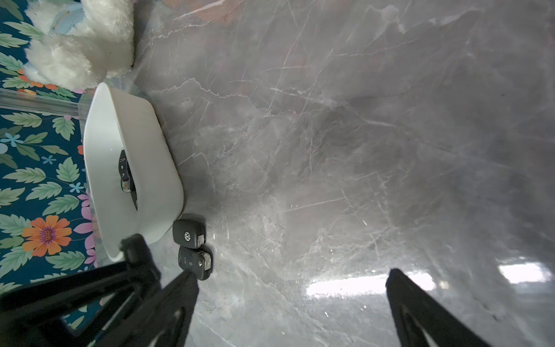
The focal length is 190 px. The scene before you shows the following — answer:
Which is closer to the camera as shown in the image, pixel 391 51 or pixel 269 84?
pixel 391 51

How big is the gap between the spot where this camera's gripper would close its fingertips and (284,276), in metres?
0.119

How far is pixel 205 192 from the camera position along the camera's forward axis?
0.272 metres

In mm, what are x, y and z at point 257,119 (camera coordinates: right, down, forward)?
(-29, -52, 219)

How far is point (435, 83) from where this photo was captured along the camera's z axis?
0.135 m

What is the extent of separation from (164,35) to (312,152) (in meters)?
0.329

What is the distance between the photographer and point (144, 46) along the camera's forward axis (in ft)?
1.195

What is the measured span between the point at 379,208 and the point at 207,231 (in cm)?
22.1

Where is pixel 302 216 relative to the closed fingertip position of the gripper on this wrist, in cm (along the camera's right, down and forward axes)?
(1.8, -0.8, 9.5)

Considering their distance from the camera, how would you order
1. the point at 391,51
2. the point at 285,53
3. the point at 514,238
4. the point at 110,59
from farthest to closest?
the point at 110,59
the point at 285,53
the point at 391,51
the point at 514,238

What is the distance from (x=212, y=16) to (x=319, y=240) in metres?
0.293

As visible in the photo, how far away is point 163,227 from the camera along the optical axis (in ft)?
0.944

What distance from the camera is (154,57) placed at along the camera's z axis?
0.345 m

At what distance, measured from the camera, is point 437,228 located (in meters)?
0.135

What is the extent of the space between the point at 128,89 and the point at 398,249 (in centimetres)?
52.8

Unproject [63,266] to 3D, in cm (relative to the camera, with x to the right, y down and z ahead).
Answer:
(-62.5, 25.6, 55.1)

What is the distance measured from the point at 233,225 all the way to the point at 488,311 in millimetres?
226

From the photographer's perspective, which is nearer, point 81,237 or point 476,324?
point 476,324

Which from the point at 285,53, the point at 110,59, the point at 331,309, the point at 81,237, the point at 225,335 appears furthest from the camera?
the point at 81,237

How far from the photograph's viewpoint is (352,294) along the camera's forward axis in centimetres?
16.6

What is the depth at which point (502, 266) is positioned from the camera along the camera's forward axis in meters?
0.118

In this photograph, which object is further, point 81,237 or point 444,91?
point 81,237

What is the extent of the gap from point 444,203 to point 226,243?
8.96 inches

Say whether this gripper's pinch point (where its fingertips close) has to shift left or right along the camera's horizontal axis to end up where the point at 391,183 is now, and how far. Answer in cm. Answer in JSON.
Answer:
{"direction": "right", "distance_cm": 8.2}

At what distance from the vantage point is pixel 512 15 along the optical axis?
11.5 cm

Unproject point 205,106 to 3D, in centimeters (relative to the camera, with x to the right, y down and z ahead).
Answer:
(-10.9, -8.2, 27.0)

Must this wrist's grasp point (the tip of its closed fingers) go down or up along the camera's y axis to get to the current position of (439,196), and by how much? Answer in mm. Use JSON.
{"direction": "up", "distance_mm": 33}
